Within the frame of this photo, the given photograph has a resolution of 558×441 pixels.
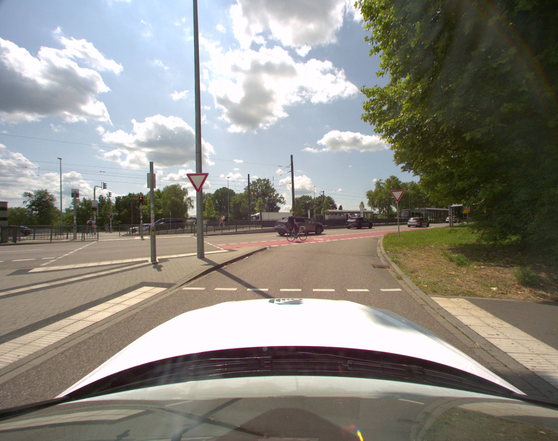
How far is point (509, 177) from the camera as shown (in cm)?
660

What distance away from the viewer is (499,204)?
20.0 ft

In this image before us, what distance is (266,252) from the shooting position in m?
9.49

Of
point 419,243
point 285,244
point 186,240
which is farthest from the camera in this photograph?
point 186,240

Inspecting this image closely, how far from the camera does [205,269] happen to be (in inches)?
238

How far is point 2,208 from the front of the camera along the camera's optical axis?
12601 millimetres

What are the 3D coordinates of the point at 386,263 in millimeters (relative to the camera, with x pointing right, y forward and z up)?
(3454, 6985, -1451)

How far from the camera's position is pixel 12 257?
8453 mm

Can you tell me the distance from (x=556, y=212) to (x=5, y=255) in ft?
65.6

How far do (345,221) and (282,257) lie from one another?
20.0 metres

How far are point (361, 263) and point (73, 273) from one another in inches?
343

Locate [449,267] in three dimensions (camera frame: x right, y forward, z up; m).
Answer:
(4.56, 5.72, -1.31)

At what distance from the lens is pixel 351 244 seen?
12060 mm

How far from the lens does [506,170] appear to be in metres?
6.17

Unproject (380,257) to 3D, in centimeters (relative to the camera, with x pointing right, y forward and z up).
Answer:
(380, 809, -146)

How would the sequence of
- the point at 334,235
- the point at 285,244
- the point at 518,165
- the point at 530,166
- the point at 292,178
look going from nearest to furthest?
the point at 530,166 < the point at 518,165 < the point at 285,244 < the point at 334,235 < the point at 292,178

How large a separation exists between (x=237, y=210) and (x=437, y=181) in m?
72.8

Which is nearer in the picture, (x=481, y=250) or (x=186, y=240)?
(x=481, y=250)

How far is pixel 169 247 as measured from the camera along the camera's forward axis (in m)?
11.0

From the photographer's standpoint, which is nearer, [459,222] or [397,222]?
[459,222]

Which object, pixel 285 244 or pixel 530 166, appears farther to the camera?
pixel 285 244

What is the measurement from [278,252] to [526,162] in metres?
8.56

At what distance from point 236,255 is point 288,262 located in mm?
2142
